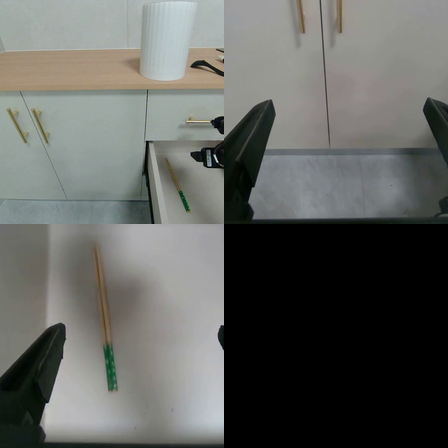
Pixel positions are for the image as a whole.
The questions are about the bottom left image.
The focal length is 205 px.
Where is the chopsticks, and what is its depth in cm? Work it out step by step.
Pixel: (104, 326)
Endpoints: (96, 244), (113, 391)
Size in the image = √((113 − 96)² + (391 − 244)²) = 148 px
Physical size ≈ 24.4 cm
Depth = focal length × physical size / size in the image = 205 × 24.4 / 148 = 33.8 cm
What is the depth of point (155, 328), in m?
0.340
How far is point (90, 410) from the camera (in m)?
0.337
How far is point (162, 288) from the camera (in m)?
0.337
